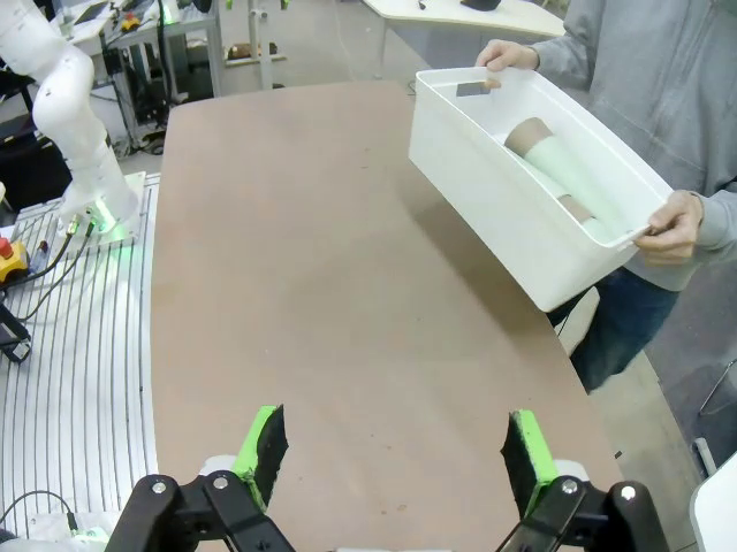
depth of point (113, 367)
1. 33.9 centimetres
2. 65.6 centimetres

2

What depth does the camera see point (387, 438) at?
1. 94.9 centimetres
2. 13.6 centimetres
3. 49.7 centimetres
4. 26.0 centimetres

3

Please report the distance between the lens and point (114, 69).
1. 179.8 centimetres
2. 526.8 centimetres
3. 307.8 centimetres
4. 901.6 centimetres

1

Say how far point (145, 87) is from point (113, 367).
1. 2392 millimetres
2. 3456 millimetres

1

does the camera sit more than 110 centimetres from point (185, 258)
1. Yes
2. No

2

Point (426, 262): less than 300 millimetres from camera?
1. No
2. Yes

1

